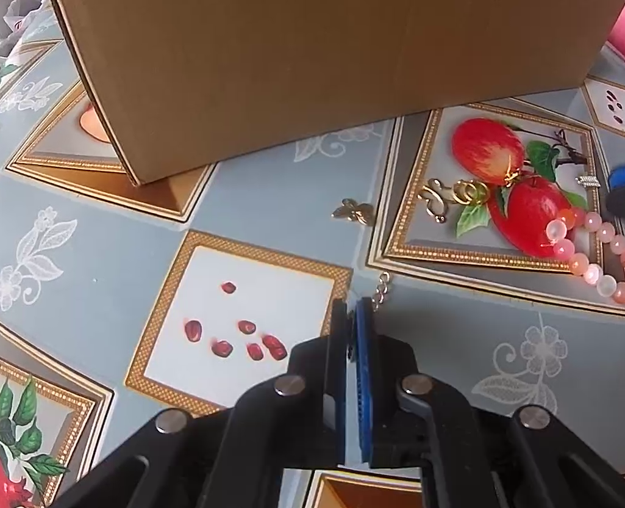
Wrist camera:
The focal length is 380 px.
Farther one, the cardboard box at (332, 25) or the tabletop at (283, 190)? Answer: tabletop
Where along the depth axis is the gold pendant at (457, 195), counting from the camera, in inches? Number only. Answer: 6.4
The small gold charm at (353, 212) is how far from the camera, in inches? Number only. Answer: 6.2
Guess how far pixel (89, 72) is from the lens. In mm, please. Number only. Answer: 105
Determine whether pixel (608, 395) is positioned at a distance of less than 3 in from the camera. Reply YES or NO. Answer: NO
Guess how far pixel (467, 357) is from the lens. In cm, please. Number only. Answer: 12.8
